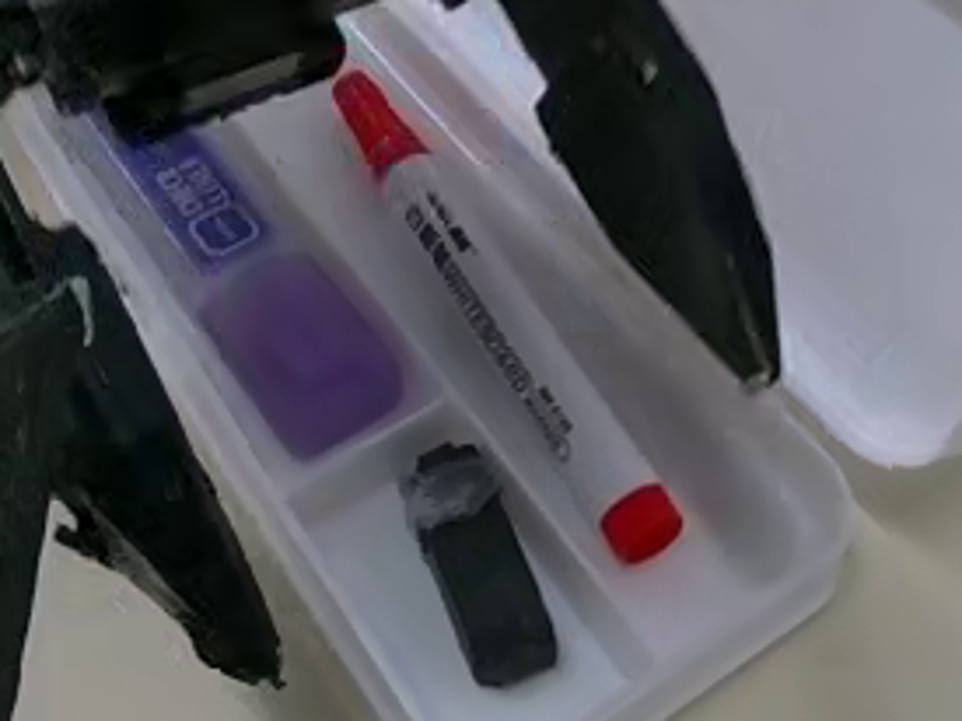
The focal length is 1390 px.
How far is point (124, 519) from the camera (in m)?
0.146
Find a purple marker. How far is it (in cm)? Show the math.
Pixel: (309, 355)
Endpoints: (193, 308), (286, 241)
Span in the image = √((286 - 193)² + (308 - 241)²) = 115 px
Physical span ≈ 2.3 cm
Distance from the camera = focal length · physical span / span in the image = 1390 · 2.3 / 115 = 27.8 cm
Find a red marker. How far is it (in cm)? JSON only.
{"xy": [596, 460], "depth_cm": 24.9}
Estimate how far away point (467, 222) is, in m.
0.286
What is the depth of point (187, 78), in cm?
18.1
